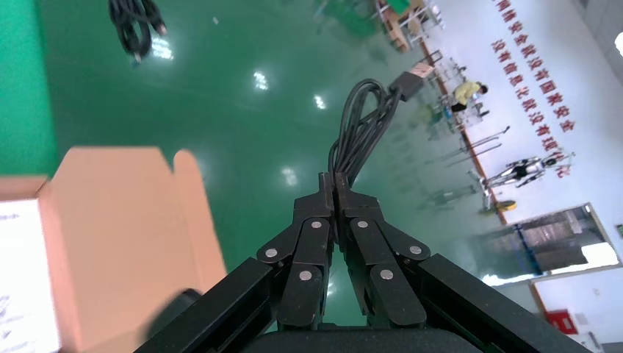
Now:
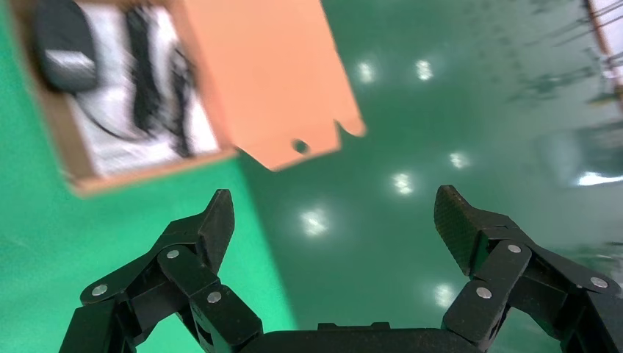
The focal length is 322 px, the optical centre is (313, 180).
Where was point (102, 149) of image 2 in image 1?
out of view
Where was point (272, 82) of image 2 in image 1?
[136, 268]
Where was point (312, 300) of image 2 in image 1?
out of view
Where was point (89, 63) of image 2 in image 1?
out of view
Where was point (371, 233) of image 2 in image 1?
out of view
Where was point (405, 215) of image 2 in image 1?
out of view
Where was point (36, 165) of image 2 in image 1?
out of view
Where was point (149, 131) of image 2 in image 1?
out of view
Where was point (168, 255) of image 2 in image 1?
on the gripper
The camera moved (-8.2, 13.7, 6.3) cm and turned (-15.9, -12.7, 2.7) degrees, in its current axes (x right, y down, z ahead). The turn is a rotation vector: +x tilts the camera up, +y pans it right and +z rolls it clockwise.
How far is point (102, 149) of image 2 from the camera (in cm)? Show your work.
Same point in image 1: out of view, so can't triangulate
Estimated depth ≈ 36.1 cm
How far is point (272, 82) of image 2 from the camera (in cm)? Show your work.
Same point in image 1: (136, 268)
Lens distortion: small
Without the rotation = (136, 268) rotated by (15.9, 12.7, -2.7) degrees = (227, 178)
Parallax in y = 178 - 82 = 96 px
Pixels from centre = 178 - 180 = -2 px
Depth = (focal length × move down - pixels from centre × move ahead) / parallax = (322 × 13.7 - (-2) × 6.3) / 96 = (4411.4 - (-12.6)) / 96 = 4424 / 96 = 46.1 cm
